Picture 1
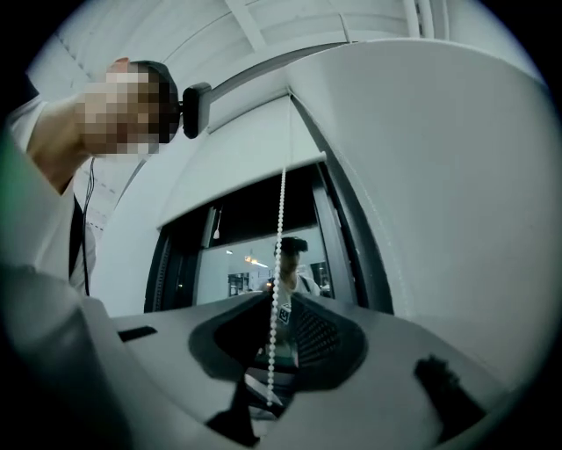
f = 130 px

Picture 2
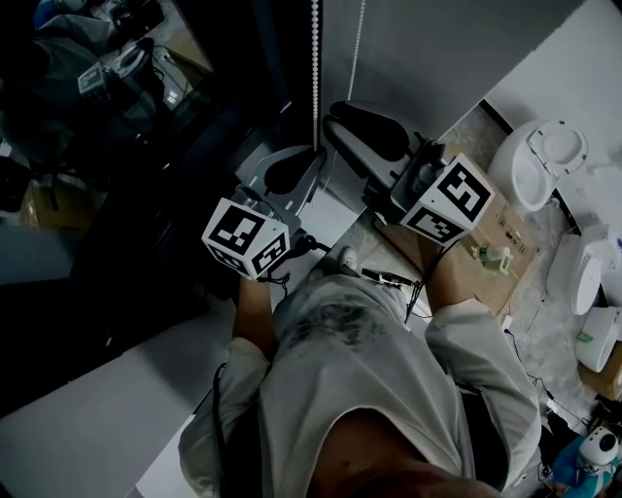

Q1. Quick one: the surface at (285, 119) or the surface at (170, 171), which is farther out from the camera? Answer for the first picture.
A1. the surface at (170, 171)

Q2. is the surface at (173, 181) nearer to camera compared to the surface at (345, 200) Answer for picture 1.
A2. no

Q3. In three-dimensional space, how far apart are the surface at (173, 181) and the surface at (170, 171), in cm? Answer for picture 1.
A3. around 6.0 cm

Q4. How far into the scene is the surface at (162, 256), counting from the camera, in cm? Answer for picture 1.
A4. around 47.0 cm

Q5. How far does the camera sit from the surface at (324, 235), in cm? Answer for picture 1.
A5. around 26.5 cm

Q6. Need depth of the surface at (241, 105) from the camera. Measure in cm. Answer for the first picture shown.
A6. around 80.0 cm

